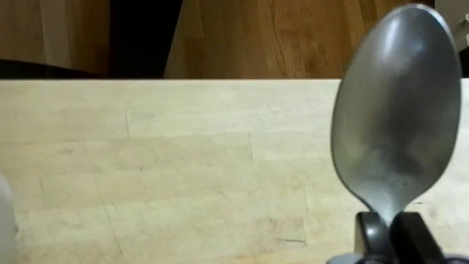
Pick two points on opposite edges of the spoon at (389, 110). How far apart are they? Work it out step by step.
Physical size ≈ 4.4 cm
Endpoints: (336, 99), (458, 126)
Size in pixels = √((458 − 336)² + (126 − 99)²) = 125 px
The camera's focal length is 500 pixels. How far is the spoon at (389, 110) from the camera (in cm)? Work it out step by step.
Distance = focal length × physical size ÷ size in pixels = 500 × 4.4 ÷ 125 = 17.6 cm
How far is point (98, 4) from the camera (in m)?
1.311
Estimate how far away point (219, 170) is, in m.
0.383
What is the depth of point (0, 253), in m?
0.250
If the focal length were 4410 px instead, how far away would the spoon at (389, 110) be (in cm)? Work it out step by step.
Distance = focal length × physical size ÷ size in pixels = 4410 × 4.4 ÷ 125 = 155.2 cm
